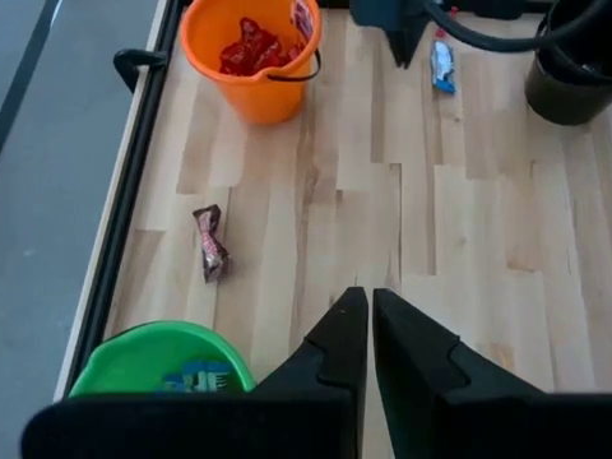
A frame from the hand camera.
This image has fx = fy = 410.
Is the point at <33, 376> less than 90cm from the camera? No
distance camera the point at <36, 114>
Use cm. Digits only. 170.8
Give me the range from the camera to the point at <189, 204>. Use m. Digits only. 0.566
